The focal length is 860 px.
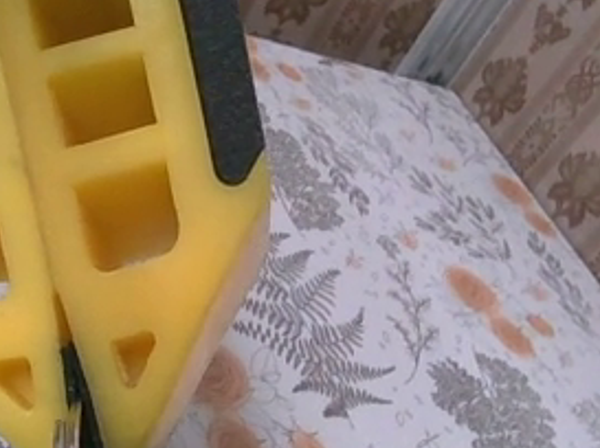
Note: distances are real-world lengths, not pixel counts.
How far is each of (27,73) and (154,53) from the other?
14 millimetres

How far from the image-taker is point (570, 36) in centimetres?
80.1

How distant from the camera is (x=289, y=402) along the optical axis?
0.423 metres

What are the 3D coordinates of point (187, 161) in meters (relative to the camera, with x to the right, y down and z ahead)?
(-0.012, -0.007, 0.092)

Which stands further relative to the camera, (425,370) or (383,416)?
(425,370)

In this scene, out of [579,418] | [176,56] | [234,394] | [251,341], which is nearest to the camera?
[176,56]

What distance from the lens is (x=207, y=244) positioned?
9.3 centimetres

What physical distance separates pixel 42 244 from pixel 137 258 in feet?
0.066

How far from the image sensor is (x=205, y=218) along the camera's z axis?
3.63 inches

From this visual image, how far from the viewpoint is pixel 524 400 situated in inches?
20.68

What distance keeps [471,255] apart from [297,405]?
24.2 cm

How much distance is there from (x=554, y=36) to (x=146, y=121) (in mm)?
775

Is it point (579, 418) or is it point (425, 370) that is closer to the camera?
point (425, 370)

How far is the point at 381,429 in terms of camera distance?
443 mm

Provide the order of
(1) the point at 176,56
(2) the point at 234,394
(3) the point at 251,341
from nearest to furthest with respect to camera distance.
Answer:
(1) the point at 176,56, (2) the point at 234,394, (3) the point at 251,341

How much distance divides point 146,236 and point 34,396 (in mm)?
23

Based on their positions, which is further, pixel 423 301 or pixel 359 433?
pixel 423 301

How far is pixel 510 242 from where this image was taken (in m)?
0.672

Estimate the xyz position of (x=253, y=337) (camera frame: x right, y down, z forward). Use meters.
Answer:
(-0.025, 0.059, 0.445)

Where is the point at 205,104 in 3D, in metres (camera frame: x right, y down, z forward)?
(-0.010, -0.013, 0.091)

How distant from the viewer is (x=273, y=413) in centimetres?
41.3

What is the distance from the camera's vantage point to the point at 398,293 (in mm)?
544

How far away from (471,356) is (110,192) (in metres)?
0.462
